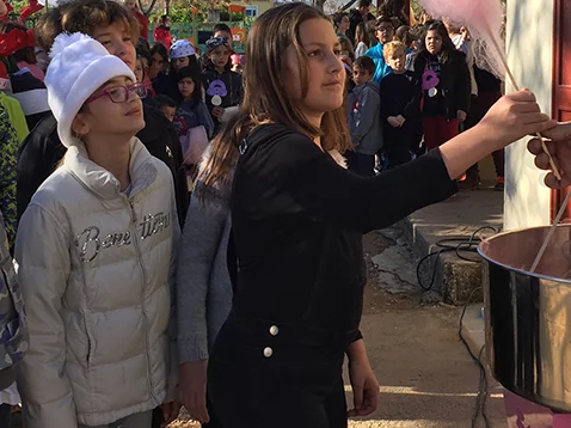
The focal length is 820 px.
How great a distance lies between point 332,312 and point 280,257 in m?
0.21

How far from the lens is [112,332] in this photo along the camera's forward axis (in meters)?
2.56

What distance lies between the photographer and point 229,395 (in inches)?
87.6

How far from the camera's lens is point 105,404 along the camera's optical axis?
2544 millimetres

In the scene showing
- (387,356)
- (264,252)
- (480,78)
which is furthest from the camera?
(480,78)

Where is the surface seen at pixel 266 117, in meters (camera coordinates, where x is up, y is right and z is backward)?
(0.27, -0.05, -2.24)

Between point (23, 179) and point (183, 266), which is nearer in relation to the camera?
point (183, 266)

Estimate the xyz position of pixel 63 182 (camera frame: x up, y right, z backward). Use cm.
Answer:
(10, -68, -253)

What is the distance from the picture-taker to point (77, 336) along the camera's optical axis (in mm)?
2537

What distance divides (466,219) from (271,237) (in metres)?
5.81

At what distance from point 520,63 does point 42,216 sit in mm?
4318

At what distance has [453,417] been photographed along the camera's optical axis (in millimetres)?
4498

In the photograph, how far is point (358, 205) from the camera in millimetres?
1931

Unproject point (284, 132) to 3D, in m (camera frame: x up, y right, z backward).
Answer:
(0.21, 0.00, -2.08)

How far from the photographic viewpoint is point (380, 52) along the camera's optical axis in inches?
402

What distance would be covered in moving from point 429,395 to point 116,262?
2.79 meters

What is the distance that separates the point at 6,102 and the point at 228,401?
2.46 m

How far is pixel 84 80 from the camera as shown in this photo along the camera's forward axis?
8.41 ft

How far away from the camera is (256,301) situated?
7.18 ft

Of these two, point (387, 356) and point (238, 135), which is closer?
point (238, 135)

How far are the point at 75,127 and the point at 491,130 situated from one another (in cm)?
137

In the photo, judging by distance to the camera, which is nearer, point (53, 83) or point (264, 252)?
point (264, 252)

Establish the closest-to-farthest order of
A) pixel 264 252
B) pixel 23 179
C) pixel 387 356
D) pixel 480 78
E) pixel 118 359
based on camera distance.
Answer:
pixel 264 252
pixel 118 359
pixel 23 179
pixel 387 356
pixel 480 78
